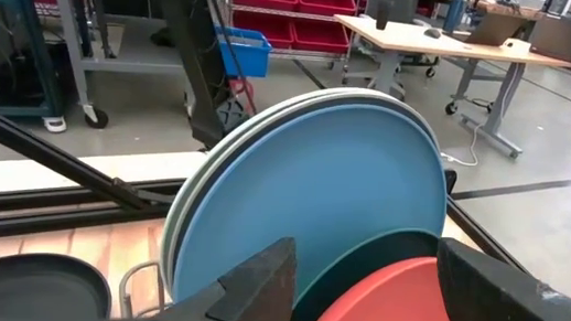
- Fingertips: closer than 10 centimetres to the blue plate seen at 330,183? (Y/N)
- N
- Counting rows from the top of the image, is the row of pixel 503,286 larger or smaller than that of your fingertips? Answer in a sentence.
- The row number is larger for pixel 503,286.
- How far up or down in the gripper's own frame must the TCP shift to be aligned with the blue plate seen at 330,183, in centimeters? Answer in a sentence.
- For the arm to point straight at the blue plate seen at 330,183, its up/down shift in the gripper's own frame is 4.3 centimetres down.
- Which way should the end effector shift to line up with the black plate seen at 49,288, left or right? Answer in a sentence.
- To center on the black plate seen at 49,288, the arm must translate left.
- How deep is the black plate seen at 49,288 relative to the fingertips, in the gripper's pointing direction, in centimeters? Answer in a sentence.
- In the pointing direction, the distance still to close between the jaws and the black plate seen at 49,288 is 23.0 centimetres.
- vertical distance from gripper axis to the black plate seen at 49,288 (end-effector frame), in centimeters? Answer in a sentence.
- Seen from the wrist camera, the black plate seen at 49,288 sits off the gripper axis vertically, at 18.8 centimetres down.
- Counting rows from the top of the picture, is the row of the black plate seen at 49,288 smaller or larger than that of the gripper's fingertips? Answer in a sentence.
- The row number is larger for the black plate seen at 49,288.
